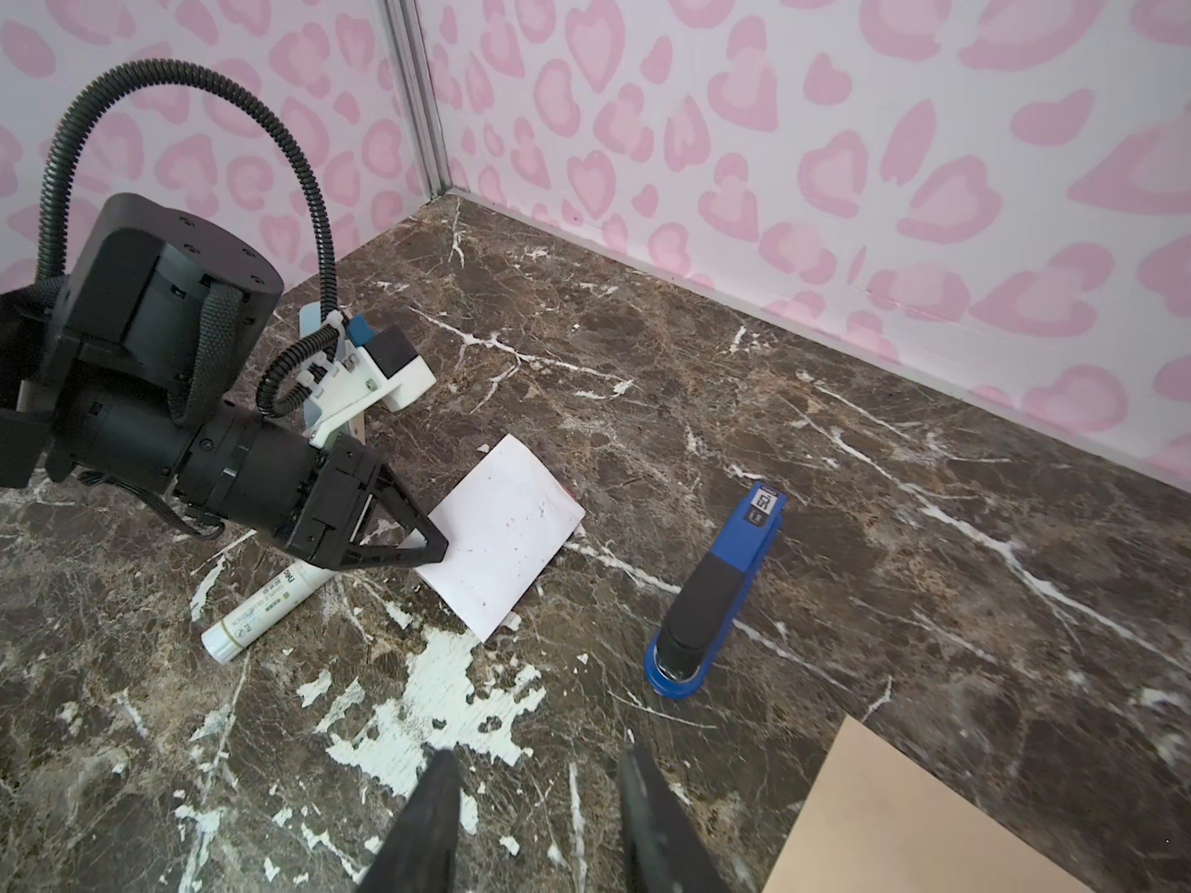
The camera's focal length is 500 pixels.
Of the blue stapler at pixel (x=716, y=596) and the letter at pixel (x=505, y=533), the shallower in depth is the blue stapler.
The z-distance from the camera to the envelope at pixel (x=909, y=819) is 27 centimeters.
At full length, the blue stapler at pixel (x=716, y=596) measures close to 15 centimeters.
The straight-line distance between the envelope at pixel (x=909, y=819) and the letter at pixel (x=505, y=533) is 28 centimeters.
